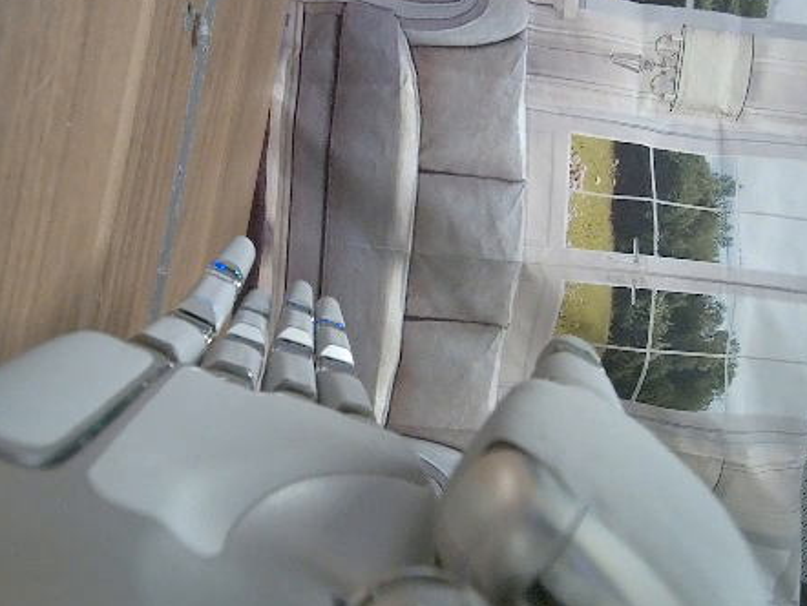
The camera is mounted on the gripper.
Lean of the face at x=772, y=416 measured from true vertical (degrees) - 3 deg
